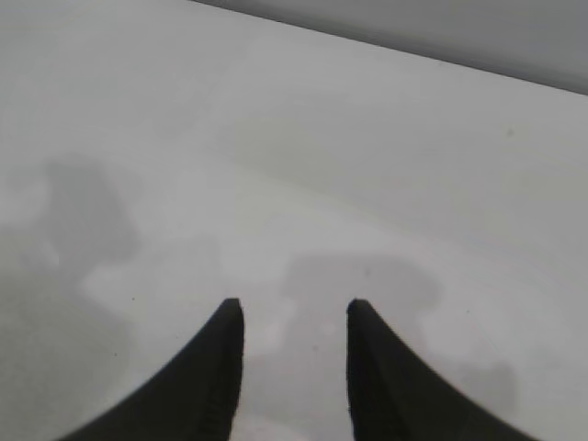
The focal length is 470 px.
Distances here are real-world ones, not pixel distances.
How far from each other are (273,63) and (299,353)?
0.680ft

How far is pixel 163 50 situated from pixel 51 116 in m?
0.097

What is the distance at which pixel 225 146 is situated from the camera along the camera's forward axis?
1.071ft

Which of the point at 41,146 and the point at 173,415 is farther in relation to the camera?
the point at 41,146

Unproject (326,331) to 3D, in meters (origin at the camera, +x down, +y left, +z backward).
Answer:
(0.072, -0.018, -0.280)

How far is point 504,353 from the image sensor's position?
0.265 meters

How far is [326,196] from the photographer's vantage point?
1.003 feet

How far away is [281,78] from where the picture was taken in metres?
0.344

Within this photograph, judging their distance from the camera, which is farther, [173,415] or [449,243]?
[449,243]

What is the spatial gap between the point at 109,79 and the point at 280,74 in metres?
0.131

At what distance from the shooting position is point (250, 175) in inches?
12.49

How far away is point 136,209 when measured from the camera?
322 millimetres

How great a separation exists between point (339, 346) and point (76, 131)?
0.792ft

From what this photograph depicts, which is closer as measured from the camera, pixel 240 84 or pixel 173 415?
pixel 173 415

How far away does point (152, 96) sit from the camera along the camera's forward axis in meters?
0.349

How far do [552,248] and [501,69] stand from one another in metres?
0.171

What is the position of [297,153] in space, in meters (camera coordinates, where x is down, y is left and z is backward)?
(-0.038, 0.000, -0.318)

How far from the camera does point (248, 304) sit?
0.292 meters

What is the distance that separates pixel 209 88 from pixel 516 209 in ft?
0.736

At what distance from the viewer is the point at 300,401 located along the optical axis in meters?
0.270

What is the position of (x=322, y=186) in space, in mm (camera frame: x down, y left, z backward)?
(-16, -17, -308)
